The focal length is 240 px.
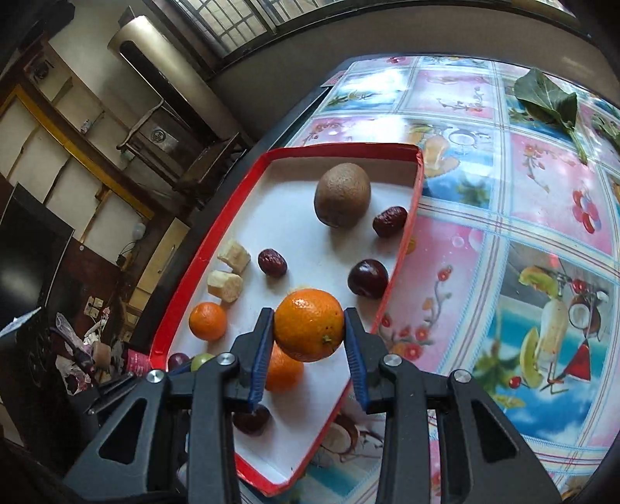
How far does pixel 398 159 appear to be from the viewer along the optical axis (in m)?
0.20

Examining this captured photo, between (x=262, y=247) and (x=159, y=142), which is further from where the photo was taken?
(x=159, y=142)

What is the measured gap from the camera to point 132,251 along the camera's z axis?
5.281ft

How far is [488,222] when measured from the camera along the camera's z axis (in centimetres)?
14.6

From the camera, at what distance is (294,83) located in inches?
47.81

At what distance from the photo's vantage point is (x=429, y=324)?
139 millimetres

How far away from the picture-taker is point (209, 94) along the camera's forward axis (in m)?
1.38

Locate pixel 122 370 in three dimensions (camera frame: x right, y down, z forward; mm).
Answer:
(-212, 132, 188)

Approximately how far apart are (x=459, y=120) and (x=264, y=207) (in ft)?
0.86

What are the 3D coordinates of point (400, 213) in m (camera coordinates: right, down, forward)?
(0.071, -0.032, 0.168)

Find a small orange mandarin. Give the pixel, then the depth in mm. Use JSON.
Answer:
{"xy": [309, 324], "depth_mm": 103}

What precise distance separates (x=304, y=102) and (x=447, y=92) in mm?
264

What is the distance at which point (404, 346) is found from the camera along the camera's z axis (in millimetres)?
140

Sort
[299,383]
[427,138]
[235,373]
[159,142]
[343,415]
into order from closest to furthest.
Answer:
[235,373], [343,415], [299,383], [427,138], [159,142]

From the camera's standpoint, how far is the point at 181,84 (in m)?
1.18

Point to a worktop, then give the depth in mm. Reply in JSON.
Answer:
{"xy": [484, 271], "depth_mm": 134}

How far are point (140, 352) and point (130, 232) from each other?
185.8 centimetres

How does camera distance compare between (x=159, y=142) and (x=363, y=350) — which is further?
(x=159, y=142)

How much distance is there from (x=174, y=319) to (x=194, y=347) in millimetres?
42
